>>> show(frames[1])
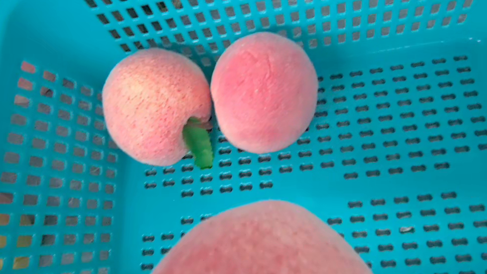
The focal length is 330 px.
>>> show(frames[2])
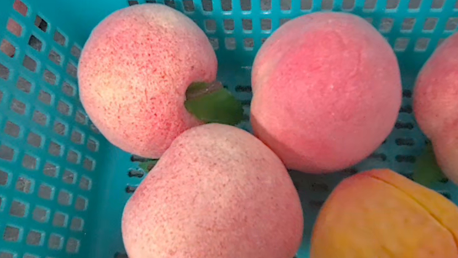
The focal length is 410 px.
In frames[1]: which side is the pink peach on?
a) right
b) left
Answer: b
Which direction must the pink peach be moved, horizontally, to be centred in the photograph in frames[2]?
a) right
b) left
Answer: b
